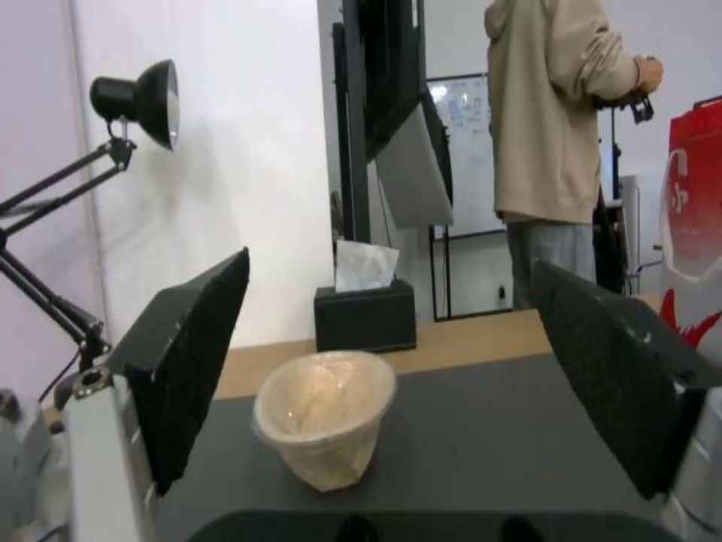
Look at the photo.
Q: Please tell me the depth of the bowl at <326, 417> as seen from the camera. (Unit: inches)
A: 17.5 in
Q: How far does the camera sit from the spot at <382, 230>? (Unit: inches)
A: 119.1 in
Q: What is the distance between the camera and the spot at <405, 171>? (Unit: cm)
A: 200.0 cm
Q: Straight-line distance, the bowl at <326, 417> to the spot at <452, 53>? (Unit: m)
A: 3.133 m
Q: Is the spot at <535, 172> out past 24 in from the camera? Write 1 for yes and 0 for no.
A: 1
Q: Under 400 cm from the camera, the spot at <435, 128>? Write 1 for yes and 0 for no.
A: 1
